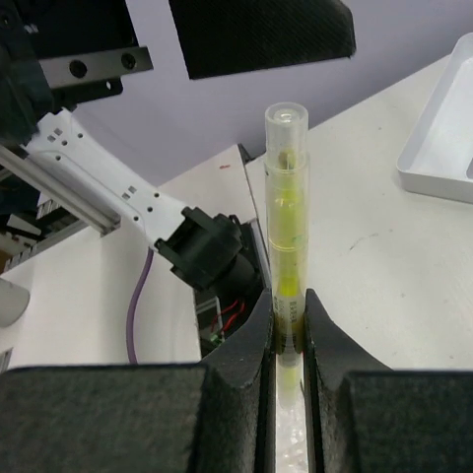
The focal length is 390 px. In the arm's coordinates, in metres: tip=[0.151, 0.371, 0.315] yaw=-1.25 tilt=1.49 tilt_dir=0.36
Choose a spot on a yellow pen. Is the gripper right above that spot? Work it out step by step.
Yellow pen: pixel (286, 217)
Spot straight below the gripper: (417, 423)
Error right in the image: about 0.022 m (measured parallel to the ground, though from here the point appears left of the landing spot)
Error up in the image: about -0.012 m (measured parallel to the ground, though from here the point appears above the landing spot)
Image right, in the arm's axes = (cos(yaw), sin(yaw)) = (cos(-1.25), sin(-1.25)) = (0.315, -0.949)
Image up, in the arm's axes = (-sin(yaw), cos(yaw)) = (0.949, 0.315)
Move = error right * image right + error up * image up = 0.022 * (0.315, -0.949) + (-0.012) * (0.949, 0.315) = (-0.004, -0.025) m
Target = tip + move = (0.151, 0.371) + (-0.004, -0.025) = (0.147, 0.346) m
Distance to move = sqrt((-0.004)^2 + (-0.025)^2) = 0.025 m
Lined up (within 0.02 m)? 0.025 >= 0.02, so no
